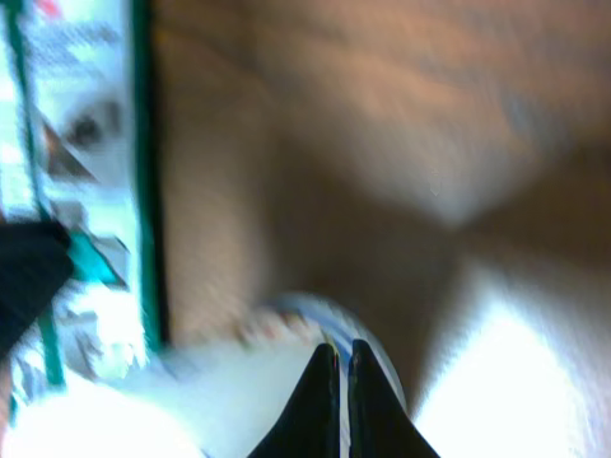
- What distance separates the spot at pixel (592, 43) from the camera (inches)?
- That's 3.6 inches.
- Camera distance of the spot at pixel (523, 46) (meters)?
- Somewhere near 0.100 meters.
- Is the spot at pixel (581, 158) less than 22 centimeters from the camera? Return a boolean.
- true
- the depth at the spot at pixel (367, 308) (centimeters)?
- About 13.7 centimeters from the camera.
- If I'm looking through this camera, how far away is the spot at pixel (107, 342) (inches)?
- That's 7.7 inches.
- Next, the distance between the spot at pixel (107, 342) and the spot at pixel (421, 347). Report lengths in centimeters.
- roughly 14.4 centimeters
